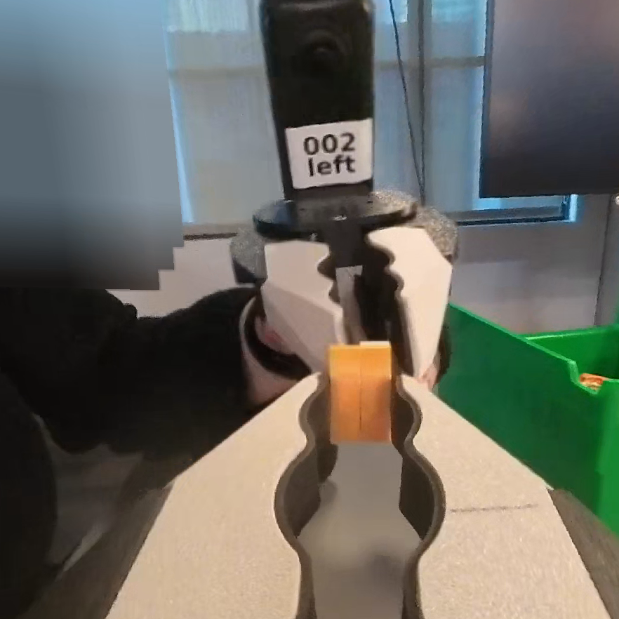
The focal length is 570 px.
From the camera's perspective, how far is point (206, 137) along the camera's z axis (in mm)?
2940

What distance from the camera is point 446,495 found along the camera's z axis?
0.09m

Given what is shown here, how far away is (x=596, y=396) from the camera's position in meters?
0.25

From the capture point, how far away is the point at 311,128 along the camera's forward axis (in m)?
0.28
